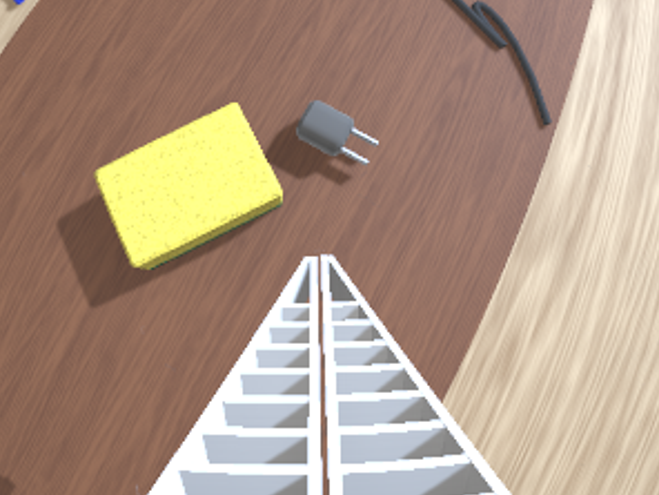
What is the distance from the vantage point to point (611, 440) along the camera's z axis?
29.7cm

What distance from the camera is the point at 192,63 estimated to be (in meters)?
0.297

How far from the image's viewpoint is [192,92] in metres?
0.295

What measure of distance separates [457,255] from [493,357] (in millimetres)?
65

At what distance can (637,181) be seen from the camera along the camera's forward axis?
31.4cm

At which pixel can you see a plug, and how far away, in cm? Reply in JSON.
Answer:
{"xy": [330, 130], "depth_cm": 27.7}

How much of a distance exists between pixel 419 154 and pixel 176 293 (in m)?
0.162

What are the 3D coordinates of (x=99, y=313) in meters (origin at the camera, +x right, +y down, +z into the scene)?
(-0.131, 0.042, 0.280)

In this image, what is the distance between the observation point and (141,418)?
0.277 m

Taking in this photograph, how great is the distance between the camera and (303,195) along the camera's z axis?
0.296m

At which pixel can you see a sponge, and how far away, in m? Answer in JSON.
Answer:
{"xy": [188, 188], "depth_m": 0.256}

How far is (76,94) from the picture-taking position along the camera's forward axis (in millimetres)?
289

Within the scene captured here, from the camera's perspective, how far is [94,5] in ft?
0.968

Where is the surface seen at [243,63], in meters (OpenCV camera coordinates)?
(-0.053, -0.111, 0.300)
